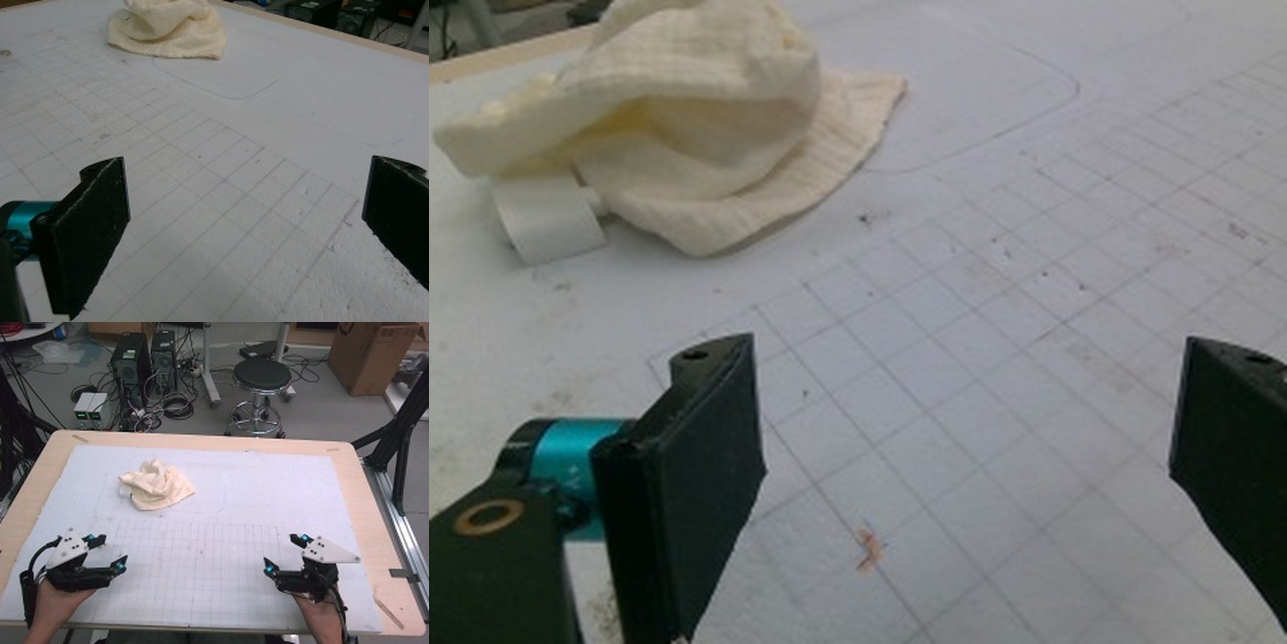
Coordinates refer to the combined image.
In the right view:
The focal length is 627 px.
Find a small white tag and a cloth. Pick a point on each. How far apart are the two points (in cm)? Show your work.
Small white tag: pixel (545, 219), depth ≈ 23.0 cm
Cloth: pixel (677, 121), depth ≈ 23.7 cm
Gap in the image plane ≈ 6.1 cm
Depth gap = 23.7 - 23.0 = 0.7 cm
Distance = √(gap in the image plane² + depth gap²) = √(6.1² + 0.7²) = 6.1 cm
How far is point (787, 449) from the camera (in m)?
0.178
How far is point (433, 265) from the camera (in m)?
0.234
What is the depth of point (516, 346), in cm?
20.6
